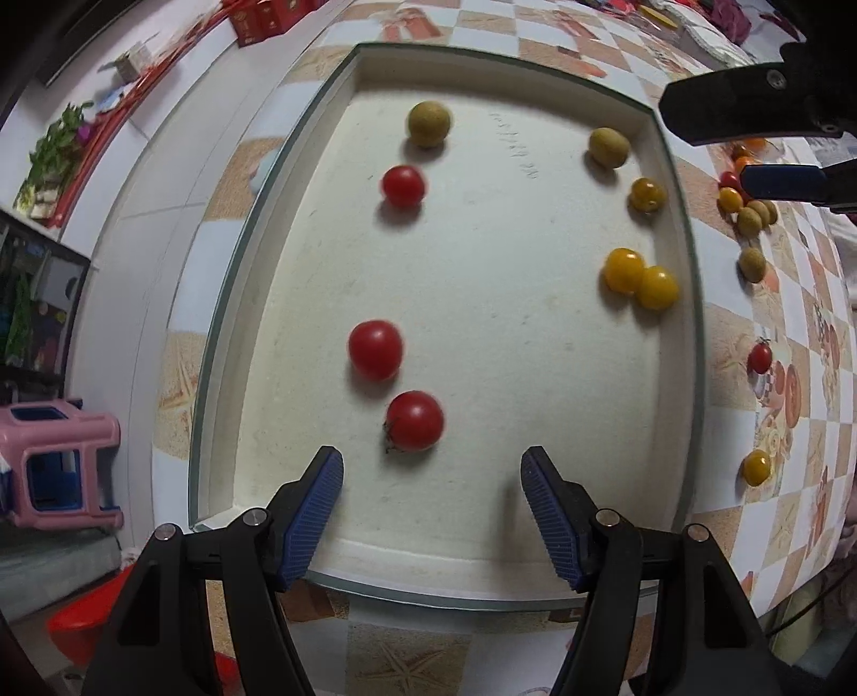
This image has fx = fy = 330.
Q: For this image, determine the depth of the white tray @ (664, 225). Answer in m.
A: I'd estimate 0.145 m.
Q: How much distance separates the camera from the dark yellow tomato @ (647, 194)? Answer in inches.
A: I'd say 5.6 in.
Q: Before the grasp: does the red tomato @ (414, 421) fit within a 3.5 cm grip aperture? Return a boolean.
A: true
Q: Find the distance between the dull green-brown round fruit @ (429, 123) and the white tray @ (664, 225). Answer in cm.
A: I get 14.4 cm.
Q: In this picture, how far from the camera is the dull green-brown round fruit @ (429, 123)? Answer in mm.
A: That's 137 mm.
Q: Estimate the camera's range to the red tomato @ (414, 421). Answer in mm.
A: Roughly 119 mm from the viewpoint.
